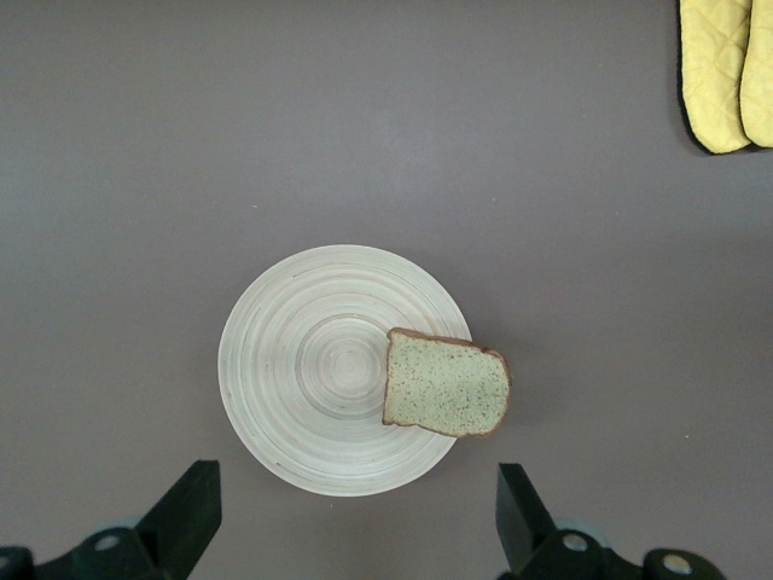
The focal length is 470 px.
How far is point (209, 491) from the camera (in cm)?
14.3
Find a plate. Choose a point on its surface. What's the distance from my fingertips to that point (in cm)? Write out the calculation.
Where the fingertips would meet: at (360, 472), depth ≈ 16.4 cm
Plate: at (302, 375), depth ≈ 56.8 cm
Forward = object depth − fingertip depth = 56.8 − 16.4 = 40.4 cm
Right of the fingertips ≈ -9.6 cm
Down from the fingertips ≈ 3.5 cm
Straight-line distance = √(forward² + right² + down²) = √(40.4² + (-9.6)² + 3.5²) = 41.7 cm
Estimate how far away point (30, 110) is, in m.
0.535
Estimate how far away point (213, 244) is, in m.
0.555
